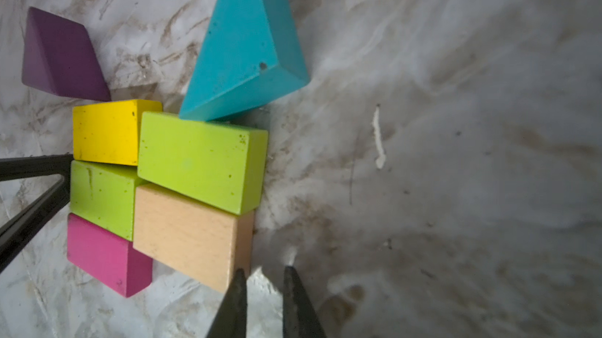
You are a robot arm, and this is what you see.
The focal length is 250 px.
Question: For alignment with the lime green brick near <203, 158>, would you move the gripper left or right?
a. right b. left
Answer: b

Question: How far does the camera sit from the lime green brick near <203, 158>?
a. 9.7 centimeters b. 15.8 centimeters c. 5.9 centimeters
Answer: a

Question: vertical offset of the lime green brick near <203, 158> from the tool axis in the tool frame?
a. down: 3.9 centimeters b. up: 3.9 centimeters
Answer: b

